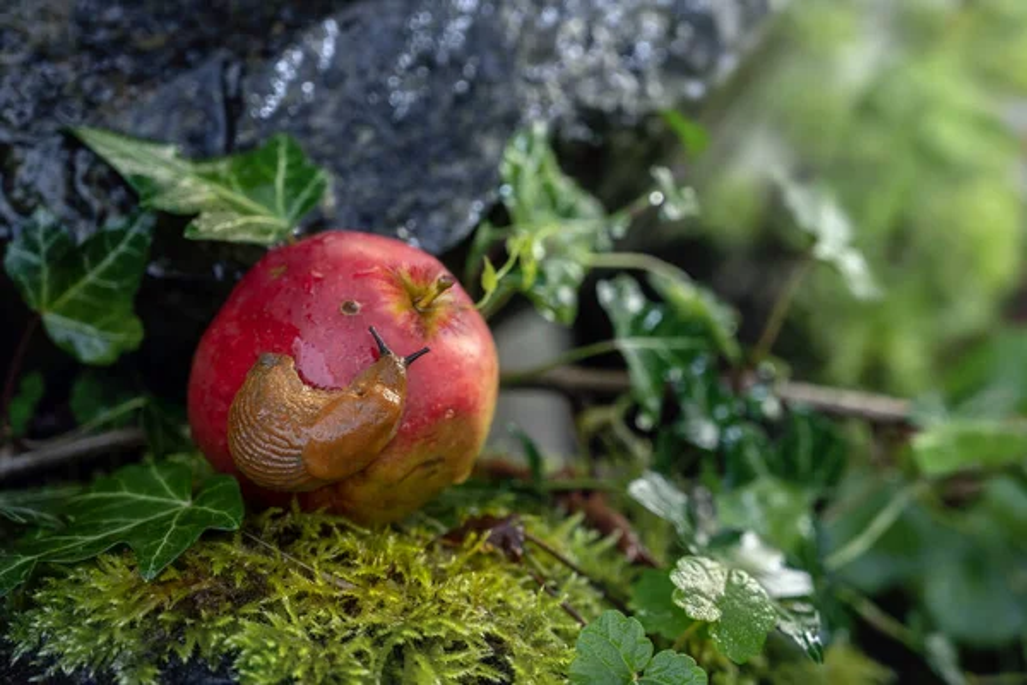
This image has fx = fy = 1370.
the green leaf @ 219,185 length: 2 in
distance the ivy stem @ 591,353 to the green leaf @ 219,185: 4 in
